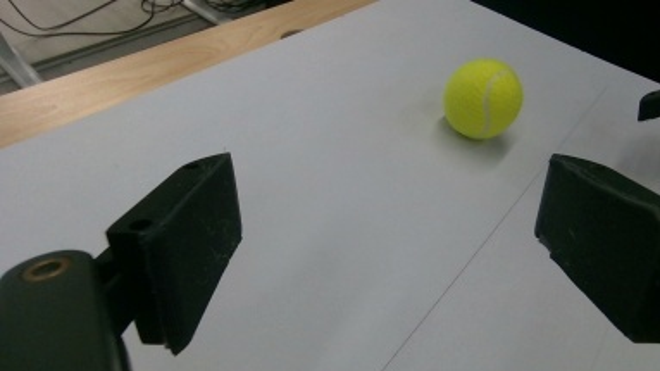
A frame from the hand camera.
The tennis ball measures 62 mm across.
